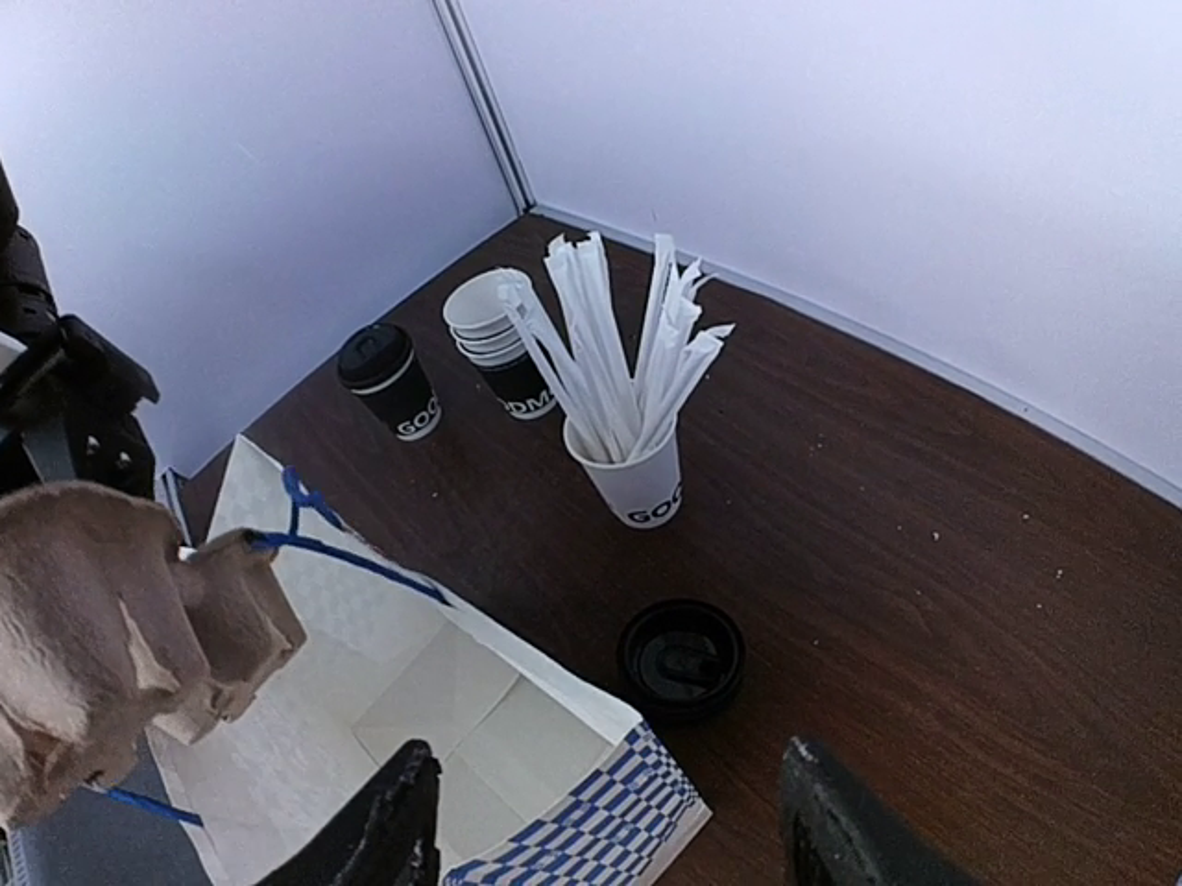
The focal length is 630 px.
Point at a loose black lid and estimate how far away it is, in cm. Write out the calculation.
Location: (680, 658)
Endpoints: (617, 661), (745, 661)
Span in pixels = 745 − 617 = 128 px
Real span ≈ 8.8 cm
Depth = focal length × real span / span in pixels = 630 × 8.8 / 128 = 43.3 cm
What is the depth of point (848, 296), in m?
0.63
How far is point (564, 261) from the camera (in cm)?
43.0
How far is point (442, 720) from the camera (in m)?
0.46
